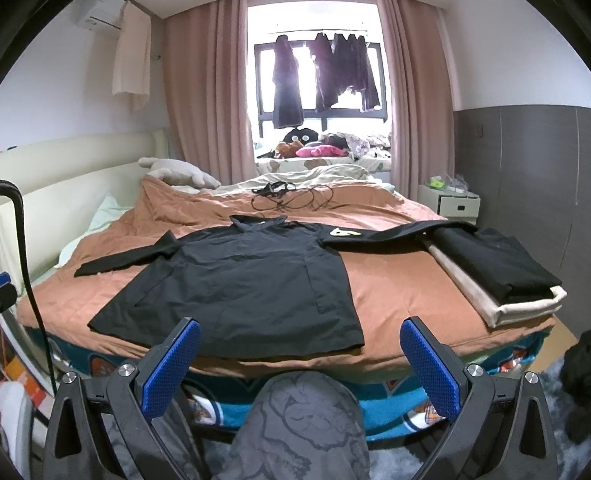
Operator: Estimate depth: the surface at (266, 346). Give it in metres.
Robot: Roughly 0.354 m.
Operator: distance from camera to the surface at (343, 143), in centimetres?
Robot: 202.4 cm.
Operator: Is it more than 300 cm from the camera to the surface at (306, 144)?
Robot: nope
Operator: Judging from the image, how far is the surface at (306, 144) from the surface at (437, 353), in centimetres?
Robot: About 240.0 cm, straight-line.
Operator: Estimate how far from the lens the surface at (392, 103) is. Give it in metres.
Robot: It's 1.631 m away.
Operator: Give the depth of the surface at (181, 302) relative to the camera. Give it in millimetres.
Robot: I'd say 457 mm.
